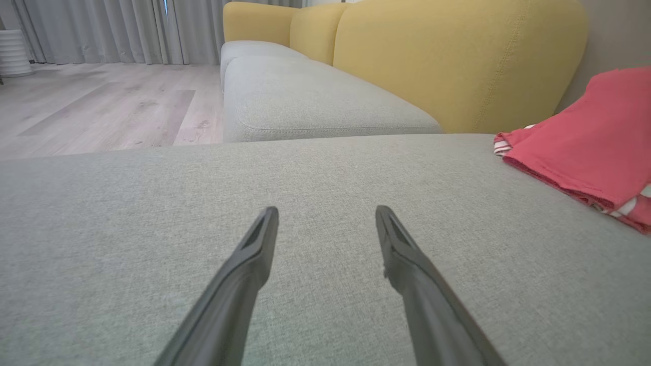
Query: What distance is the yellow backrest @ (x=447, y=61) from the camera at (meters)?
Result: The depth is 0.681 m.
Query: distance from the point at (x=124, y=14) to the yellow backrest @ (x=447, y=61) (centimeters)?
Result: 350.3 cm or so.
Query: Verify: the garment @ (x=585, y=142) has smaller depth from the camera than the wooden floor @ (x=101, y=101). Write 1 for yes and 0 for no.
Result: 1
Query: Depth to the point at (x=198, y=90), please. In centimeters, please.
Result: It's roughly 196.1 cm from the lens.
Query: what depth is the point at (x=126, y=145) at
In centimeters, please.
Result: It's 108.7 cm away.
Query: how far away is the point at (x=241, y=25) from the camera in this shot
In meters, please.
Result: The point at (x=241, y=25) sits about 2.247 m away.
